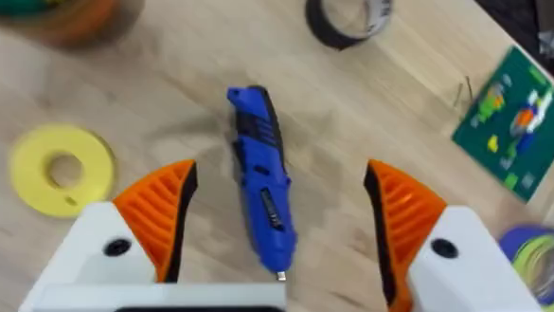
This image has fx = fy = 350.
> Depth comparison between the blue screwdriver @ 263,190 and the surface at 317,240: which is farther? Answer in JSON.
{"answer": "surface at 317,240"}
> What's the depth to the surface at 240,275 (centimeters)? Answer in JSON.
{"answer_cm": 41.1}
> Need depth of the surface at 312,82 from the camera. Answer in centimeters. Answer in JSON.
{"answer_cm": 41.0}
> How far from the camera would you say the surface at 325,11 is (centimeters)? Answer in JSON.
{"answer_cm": 35.4}
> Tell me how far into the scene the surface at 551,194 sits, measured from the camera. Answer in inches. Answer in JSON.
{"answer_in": 20.4}
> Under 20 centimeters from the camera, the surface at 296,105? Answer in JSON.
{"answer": false}
